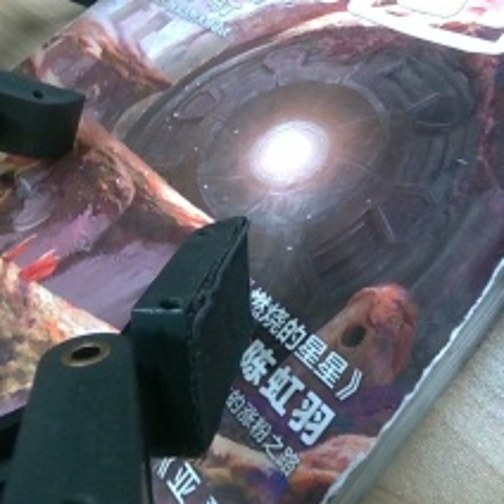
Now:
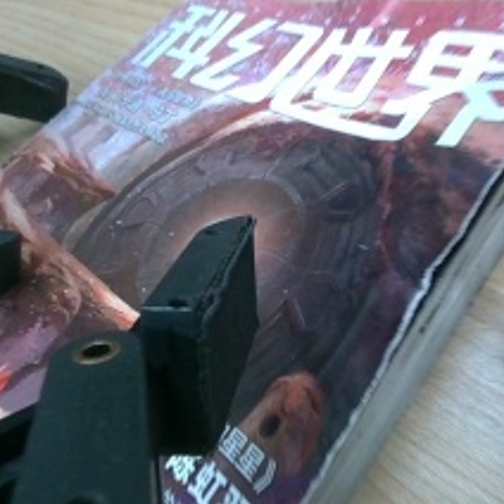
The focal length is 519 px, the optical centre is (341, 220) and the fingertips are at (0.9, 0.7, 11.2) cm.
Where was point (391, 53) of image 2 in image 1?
out of view
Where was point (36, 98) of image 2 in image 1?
out of view
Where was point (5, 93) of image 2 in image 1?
out of view
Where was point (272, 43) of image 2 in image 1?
out of view
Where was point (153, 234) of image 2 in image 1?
[215, 130]
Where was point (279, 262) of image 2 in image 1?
[360, 171]
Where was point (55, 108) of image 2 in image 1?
out of view
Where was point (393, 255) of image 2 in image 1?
[499, 172]
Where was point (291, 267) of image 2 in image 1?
[374, 177]
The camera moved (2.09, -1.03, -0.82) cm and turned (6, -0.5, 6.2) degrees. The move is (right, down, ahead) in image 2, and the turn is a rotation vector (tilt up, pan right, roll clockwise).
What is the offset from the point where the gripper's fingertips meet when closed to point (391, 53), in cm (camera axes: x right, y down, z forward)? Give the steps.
In image 1: out of view, so can't triangulate
Depth by eye ≈ 16.2 cm
Right of the camera = (x − centre x) × depth / focal length = (391 − 341) × 16.2 / 519 = 1.6 cm
Down from the camera = (y − centre y) × depth / focal length = (53 − 220) × 16.2 / 519 = -5.2 cm
From the fingertips = (right, down, depth) − fingertips = (1.6, -5.2, 16.2) − (0.9, 0.7, 11.2) = (0.7, -5.9, 5.0) cm
If I closed now, would that point be between the fingertips? no
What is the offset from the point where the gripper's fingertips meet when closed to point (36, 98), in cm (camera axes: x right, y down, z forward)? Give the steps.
In image 1: out of view, so can't triangulate
Depth by eye ≈ 21.1 cm
Right of the camera = (x − centre x) × depth / focal length = (36 − 341) × 21.1 / 519 = -12.4 cm
Down from the camera = (y − centre y) × depth / focal length = (98 − 220) × 21.1 / 519 = -5.0 cm
From the fingertips = (right, down, depth) − fingertips = (-12.4, -5.0, 21.1) − (0.9, 0.7, 11.2) = (-13.3, -5.7, 9.9) cm
If I closed now, would that point be between the fingertips? no
